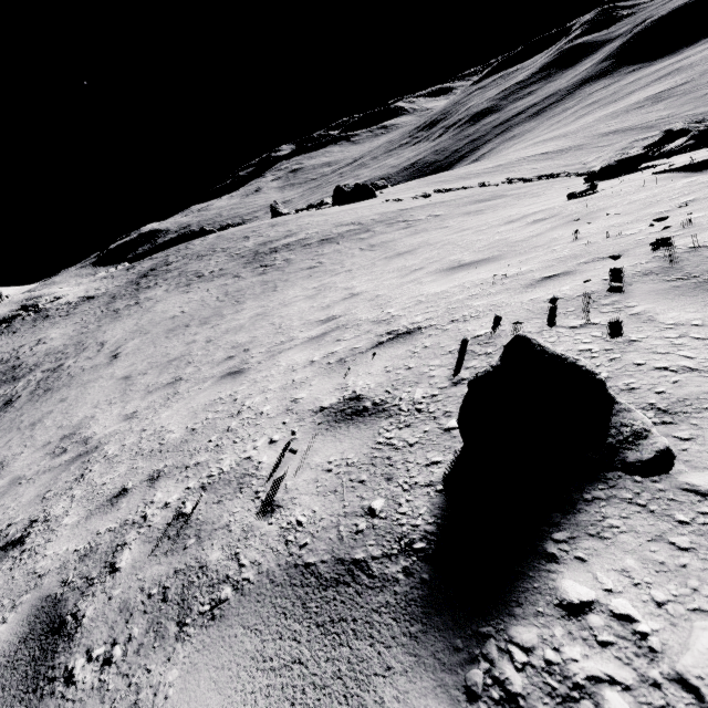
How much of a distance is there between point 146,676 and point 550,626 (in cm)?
141

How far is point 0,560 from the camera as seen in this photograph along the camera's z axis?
3125mm

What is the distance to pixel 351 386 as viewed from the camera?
2625 millimetres

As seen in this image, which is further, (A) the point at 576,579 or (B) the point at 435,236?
(B) the point at 435,236

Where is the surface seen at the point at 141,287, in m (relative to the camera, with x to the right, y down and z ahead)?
(-20.34, -6.39, 33.81)

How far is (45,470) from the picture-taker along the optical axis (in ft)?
18.6

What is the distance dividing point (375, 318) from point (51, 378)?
16454 mm

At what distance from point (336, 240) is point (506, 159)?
155 feet

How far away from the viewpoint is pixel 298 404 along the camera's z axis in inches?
112

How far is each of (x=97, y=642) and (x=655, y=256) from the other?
12.6 ft

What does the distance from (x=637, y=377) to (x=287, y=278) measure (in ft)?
45.1

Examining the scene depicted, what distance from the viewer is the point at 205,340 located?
973cm

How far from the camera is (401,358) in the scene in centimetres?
261

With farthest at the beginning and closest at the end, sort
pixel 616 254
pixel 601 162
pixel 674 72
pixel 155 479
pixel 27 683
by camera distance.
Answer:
pixel 674 72
pixel 601 162
pixel 155 479
pixel 616 254
pixel 27 683

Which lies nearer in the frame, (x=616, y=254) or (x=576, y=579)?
(x=576, y=579)

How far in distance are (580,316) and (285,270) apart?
49.2ft

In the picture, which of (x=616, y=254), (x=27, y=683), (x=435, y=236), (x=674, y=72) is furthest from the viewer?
(x=674, y=72)

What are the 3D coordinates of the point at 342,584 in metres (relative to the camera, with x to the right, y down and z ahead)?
(-0.04, 0.80, 1.22)

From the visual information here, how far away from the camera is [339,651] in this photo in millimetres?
1035

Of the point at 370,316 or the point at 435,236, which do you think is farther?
the point at 435,236

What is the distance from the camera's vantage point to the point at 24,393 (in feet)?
47.1

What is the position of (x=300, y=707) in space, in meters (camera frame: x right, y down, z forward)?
(-0.15, 0.96, 0.96)

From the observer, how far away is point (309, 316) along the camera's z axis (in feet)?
23.6
